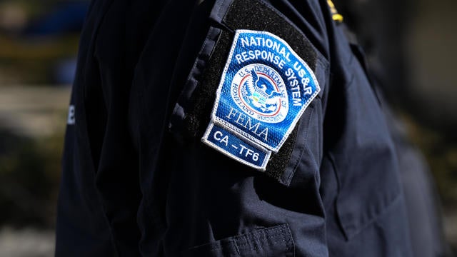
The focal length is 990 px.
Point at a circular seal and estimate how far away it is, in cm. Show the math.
Pixel: (260, 93)
Endpoints: (239, 69), (283, 119)
Apparent span = √((283 - 239)² + (119 - 69)²) = 67 px
Actual span ≈ 4.7 cm
Distance = focal length · actual span / apparent span = 990 · 4.7 / 67 = 69.4 cm
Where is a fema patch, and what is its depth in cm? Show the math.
Pixel: (259, 98)
Endpoints: (238, 160), (279, 38)
Apparent span = √((279 - 238)² + (160 - 38)²) = 129 px
Actual span ≈ 9.1 cm
Distance = focal length · actual span / apparent span = 990 · 9.1 / 129 = 69.8 cm
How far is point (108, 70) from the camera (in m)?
0.743
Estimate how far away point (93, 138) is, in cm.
78.1
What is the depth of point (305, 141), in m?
0.718
